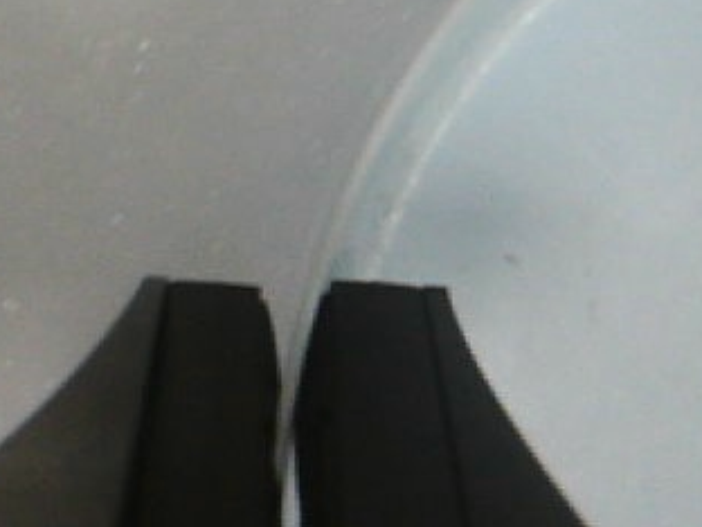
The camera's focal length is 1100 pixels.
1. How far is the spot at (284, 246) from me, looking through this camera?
The spot at (284, 246) is at a depth of 14.6 centimeters.
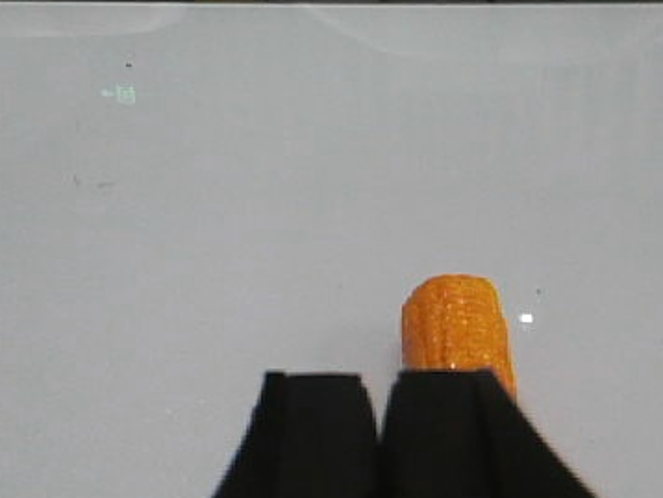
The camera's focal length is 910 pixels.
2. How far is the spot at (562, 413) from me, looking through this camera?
The spot at (562, 413) is at a depth of 37.7 centimeters.
